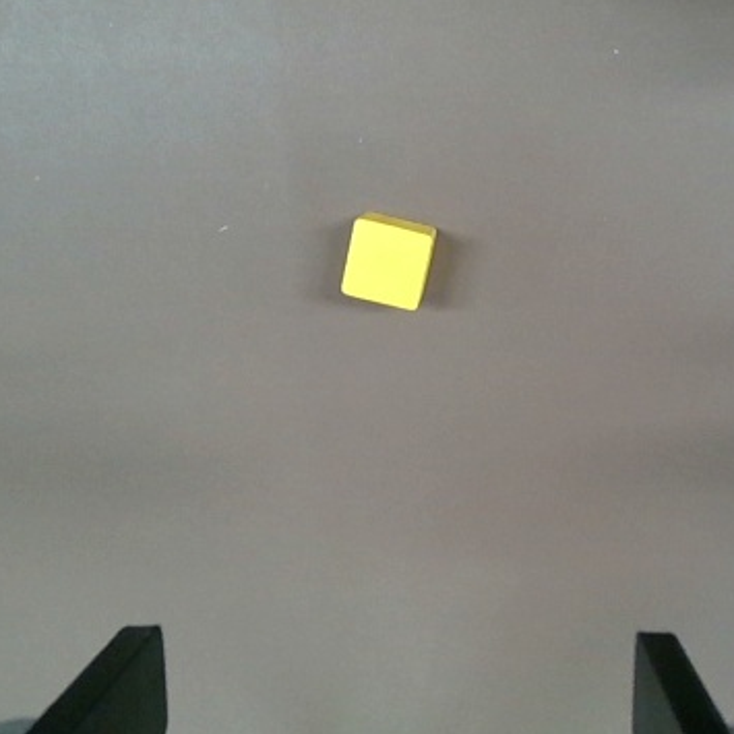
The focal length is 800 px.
Input: How much more forward travel do the fingers need to be level with the yellow block at column 387, row 263? Reply in plain English.
Output: In the pointing direction, the distance still to close between the jaws and the yellow block at column 387, row 263 is 356 millimetres.
Input: how much sideways and how much vertical for the gripper to target the yellow block at column 387, row 263
Reply in plain English.
Output: To line the gripper up with the yellow block at column 387, row 263, it should move 32 millimetres left and 81 millimetres up.
